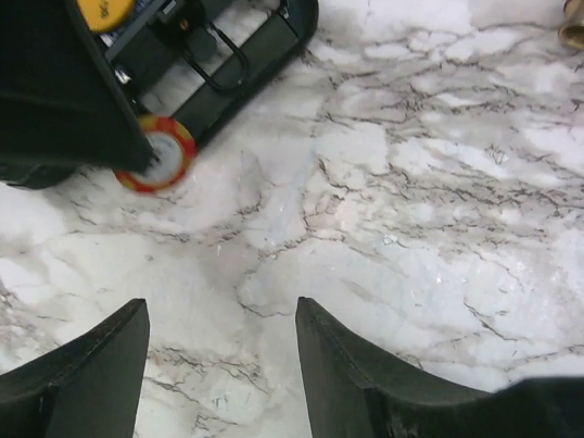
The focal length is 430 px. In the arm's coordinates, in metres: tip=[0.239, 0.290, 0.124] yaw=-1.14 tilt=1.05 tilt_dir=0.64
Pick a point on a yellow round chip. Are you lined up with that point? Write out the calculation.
Yellow round chip: pixel (108, 7)
Where the gripper would land if it went straight down: (295, 311)
Offset right in the picture ~ -0.106 m
Offset up in the picture ~ 0.197 m
Picture right, in the arm's axes = (cos(yaw), sin(yaw)) = (cos(-1.14), sin(-1.14)) = (0.418, -0.909)
Picture up, in the arm's axes = (-sin(yaw), cos(yaw)) = (0.909, 0.418)
Move = offset right * picture right + offset up * picture up = -0.106 * (0.418, -0.909) + 0.197 * (0.909, 0.418) = (0.135, 0.179) m
Target = tip + move = (0.239, 0.290) + (0.135, 0.179) = (0.374, 0.469) m
Length of the move = sqrt(0.135**2 + 0.179**2) = 0.224 m
Lined up (within 0.02 m)? 0.224 >= 0.02, so no
